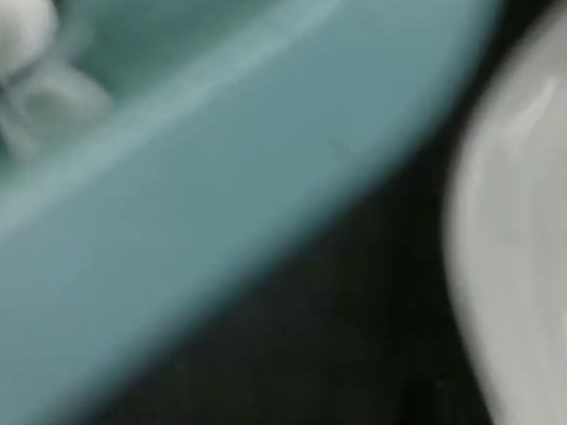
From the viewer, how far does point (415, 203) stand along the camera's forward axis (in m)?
0.146

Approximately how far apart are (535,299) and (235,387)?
0.052 m

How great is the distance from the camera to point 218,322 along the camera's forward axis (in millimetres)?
135

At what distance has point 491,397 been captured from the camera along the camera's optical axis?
0.145 metres

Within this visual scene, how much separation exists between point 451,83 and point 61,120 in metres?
0.063

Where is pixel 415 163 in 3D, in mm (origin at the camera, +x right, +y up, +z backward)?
(22, 8, -147)

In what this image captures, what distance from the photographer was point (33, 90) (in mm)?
130

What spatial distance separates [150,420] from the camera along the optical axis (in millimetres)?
130

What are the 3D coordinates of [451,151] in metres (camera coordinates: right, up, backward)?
(0.028, 0.010, -0.149)

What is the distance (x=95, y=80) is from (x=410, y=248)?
0.055m

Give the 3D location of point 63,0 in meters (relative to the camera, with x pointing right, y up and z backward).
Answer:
(-0.031, 0.030, -0.133)

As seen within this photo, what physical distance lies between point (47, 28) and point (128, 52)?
0.013 m

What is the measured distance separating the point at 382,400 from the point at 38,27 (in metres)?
0.074

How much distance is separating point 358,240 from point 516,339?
31 millimetres

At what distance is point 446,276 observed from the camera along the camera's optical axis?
146mm

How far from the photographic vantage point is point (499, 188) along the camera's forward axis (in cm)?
14.8

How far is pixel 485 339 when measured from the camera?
14.5cm

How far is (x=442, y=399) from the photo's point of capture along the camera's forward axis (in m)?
0.109
